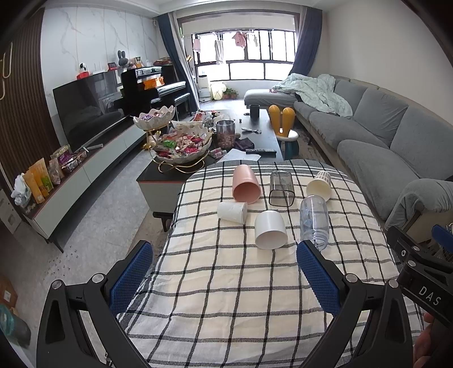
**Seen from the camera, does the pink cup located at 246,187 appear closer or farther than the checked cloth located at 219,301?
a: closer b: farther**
b

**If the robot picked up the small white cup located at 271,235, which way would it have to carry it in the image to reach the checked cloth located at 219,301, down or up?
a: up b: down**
b

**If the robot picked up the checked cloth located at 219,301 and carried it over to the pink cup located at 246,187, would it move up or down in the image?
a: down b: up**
b

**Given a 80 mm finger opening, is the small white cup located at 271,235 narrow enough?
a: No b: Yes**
b

